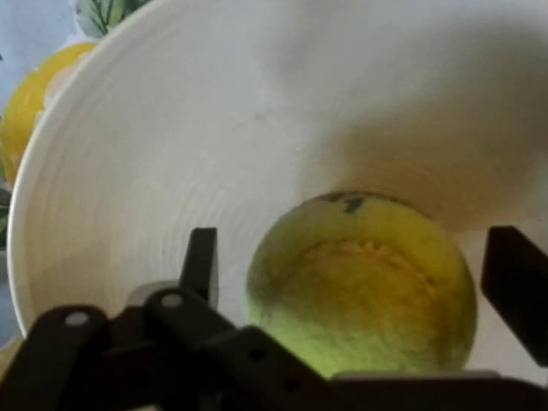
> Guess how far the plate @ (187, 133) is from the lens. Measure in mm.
172 mm
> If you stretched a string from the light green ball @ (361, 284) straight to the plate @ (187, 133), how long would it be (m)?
0.074 m
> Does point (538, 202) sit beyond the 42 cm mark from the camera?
No
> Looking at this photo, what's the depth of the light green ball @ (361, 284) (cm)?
13.4 cm
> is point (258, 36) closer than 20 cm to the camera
Yes
